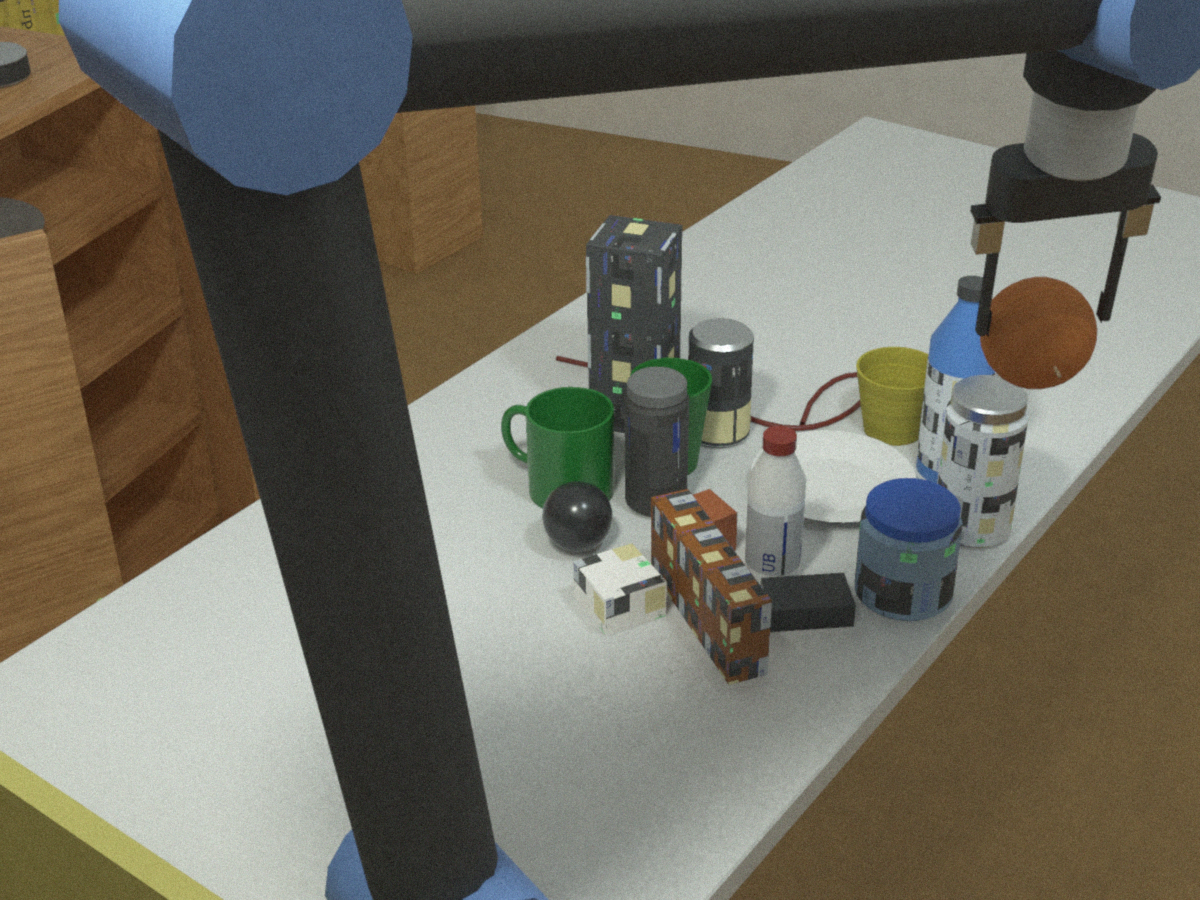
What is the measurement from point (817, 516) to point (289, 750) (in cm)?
54.9

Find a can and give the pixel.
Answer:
(728,378)

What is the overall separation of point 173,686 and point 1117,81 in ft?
2.930

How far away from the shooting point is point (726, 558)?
1.385 meters

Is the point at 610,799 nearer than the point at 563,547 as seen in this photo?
Yes

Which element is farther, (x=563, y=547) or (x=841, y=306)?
(x=841, y=306)

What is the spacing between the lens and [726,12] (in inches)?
30.97

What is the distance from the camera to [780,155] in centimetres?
415.9

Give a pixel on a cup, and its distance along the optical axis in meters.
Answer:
(892, 405), 1.643 meters

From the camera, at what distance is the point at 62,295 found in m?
2.350

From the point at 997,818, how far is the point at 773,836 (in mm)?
1096

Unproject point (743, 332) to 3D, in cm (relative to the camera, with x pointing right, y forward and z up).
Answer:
(14.5, 163.5, 11.9)

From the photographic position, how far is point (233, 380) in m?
0.773

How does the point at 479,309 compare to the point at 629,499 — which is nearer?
the point at 629,499

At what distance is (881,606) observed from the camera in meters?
1.434

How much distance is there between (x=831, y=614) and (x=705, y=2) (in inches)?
29.75

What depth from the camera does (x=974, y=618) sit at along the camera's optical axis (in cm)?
260.4

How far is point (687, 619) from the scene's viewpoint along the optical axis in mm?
1438

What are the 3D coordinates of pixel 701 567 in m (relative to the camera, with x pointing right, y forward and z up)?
(0.086, 1.375, -0.100)
